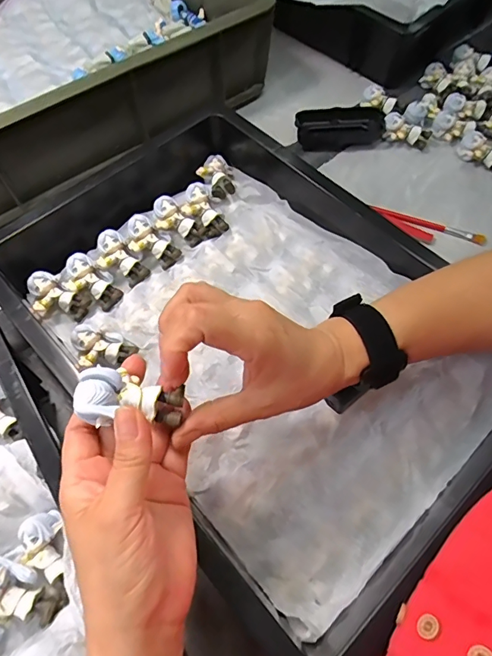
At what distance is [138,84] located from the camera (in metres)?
0.50

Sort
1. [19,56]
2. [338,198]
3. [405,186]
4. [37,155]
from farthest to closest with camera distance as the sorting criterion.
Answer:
1. [19,56]
2. [405,186]
3. [37,155]
4. [338,198]

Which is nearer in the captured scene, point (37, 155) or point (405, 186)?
point (37, 155)

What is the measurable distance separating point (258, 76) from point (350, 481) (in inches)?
21.24

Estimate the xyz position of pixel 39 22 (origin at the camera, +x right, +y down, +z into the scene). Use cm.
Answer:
(-30.3, -44.8, 64.4)

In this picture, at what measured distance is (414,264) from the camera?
40.4 centimetres

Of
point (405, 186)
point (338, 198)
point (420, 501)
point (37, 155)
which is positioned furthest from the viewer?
point (405, 186)

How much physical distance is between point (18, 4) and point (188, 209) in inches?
19.33

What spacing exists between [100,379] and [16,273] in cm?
26.4

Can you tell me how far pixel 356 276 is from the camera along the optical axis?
1.497 feet

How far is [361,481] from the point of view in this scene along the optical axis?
357 millimetres

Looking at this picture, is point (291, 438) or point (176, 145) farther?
point (176, 145)

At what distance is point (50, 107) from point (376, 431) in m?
0.46

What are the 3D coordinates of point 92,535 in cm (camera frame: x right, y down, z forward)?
(-7.2, 9.7, 20.6)

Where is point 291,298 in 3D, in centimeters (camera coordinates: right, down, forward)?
(4.6, -3.0, 44.7)

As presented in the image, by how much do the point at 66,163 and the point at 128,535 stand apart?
474 millimetres

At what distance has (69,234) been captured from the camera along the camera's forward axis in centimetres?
47.2

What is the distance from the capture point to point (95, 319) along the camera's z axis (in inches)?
17.02

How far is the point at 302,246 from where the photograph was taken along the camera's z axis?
47.8 cm

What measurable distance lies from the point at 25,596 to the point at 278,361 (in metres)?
0.25

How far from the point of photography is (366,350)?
300 millimetres

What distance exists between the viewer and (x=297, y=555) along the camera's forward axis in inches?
13.09

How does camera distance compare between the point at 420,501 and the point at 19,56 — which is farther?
the point at 19,56
